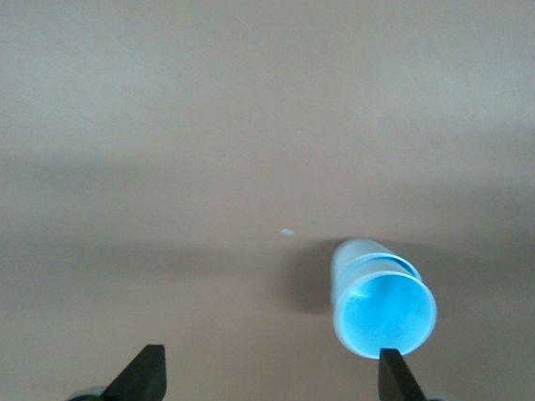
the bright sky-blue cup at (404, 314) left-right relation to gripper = right
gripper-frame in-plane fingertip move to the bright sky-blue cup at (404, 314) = 10.2 centimeters to the right, 2.2 centimeters down
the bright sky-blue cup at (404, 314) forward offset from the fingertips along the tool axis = 14.2 centimeters
